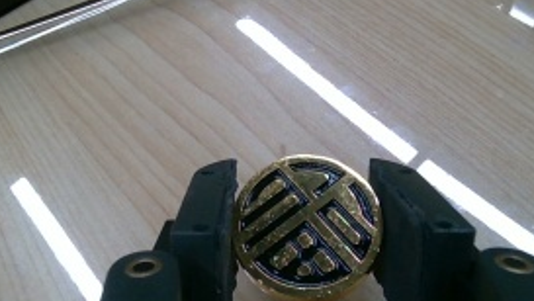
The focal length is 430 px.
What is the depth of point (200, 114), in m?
0.15
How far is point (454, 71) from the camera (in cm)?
15.1
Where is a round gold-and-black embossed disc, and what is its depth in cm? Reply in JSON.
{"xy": [308, 214], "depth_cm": 8.7}
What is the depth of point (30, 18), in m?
0.18
